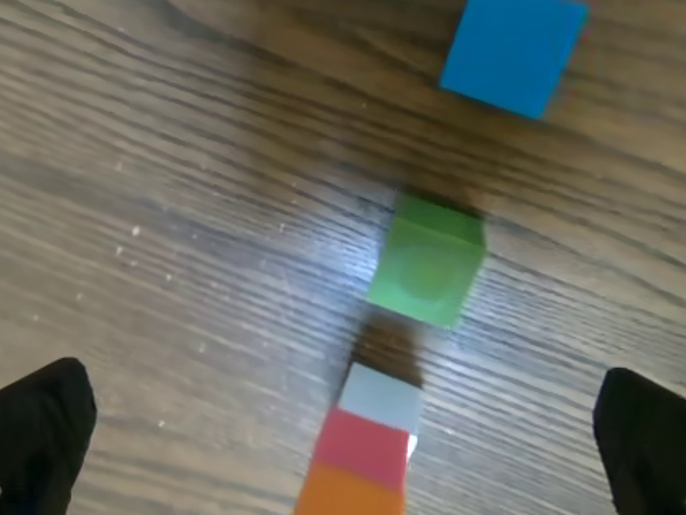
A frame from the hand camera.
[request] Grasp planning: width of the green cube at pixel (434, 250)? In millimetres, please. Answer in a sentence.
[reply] The width of the green cube at pixel (434, 250) is 24 millimetres.
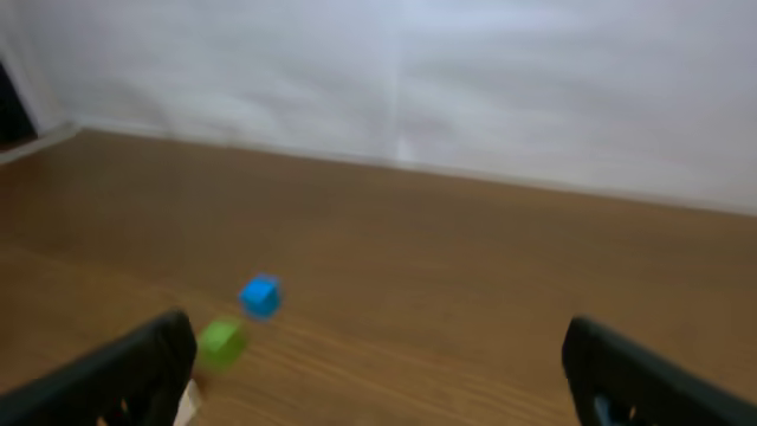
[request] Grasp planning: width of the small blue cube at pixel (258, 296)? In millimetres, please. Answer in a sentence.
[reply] The width of the small blue cube at pixel (258, 296) is 37 millimetres.
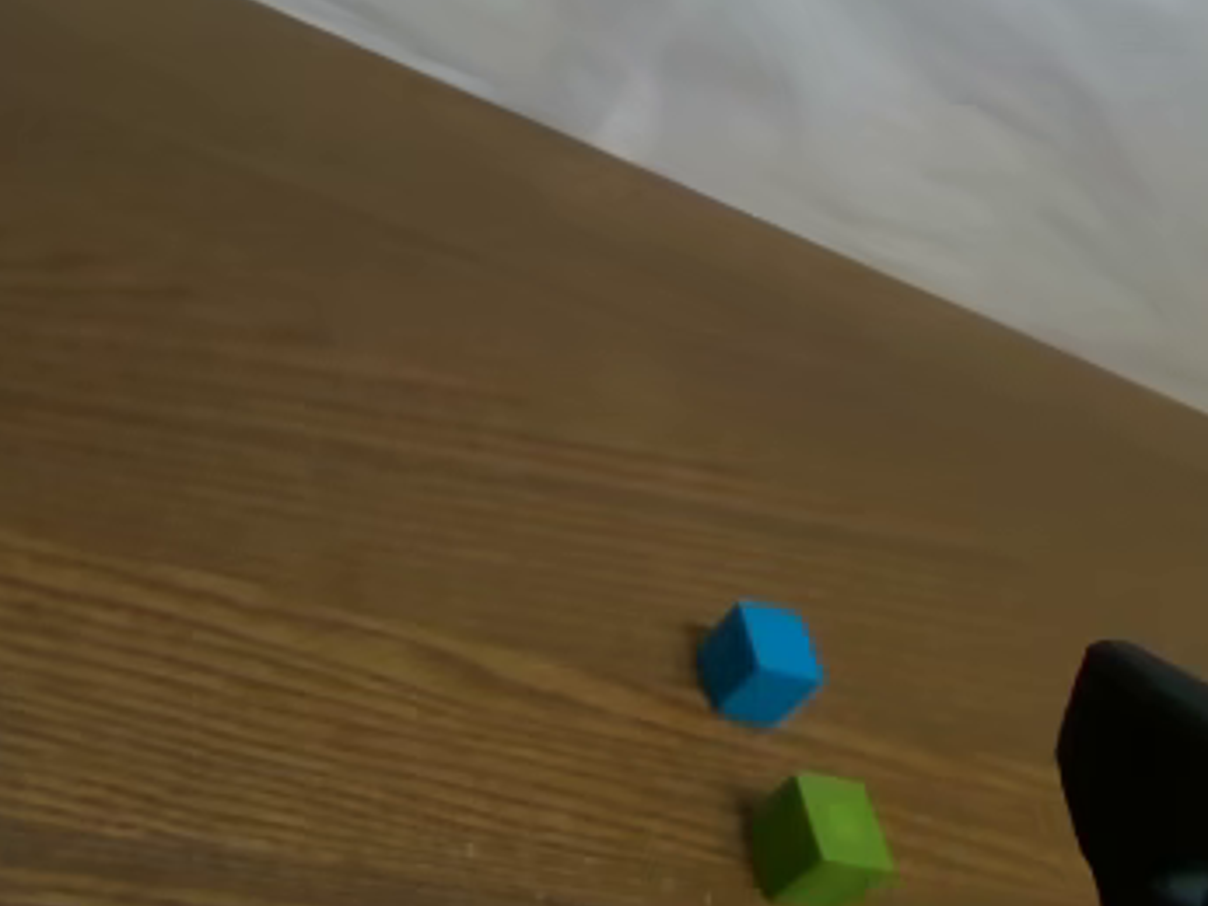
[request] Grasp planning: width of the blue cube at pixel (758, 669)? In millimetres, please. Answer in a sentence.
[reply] The width of the blue cube at pixel (758, 669) is 40 millimetres.
